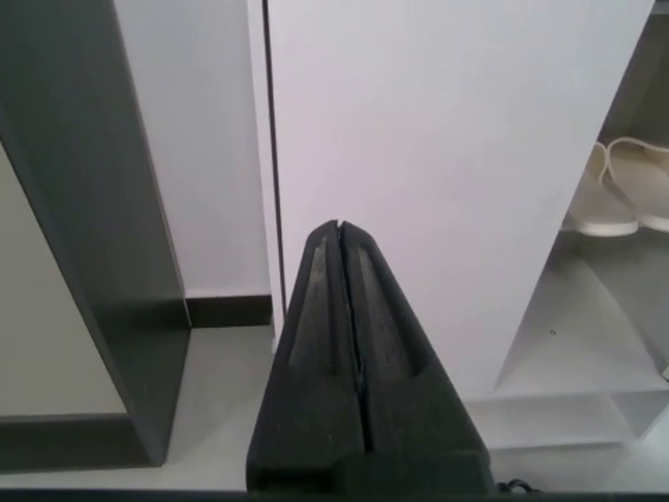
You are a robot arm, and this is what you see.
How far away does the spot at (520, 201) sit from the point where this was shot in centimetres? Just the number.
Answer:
38.5
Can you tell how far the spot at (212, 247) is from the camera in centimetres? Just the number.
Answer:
71.3
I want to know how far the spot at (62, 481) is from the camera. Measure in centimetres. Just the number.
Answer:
58.9
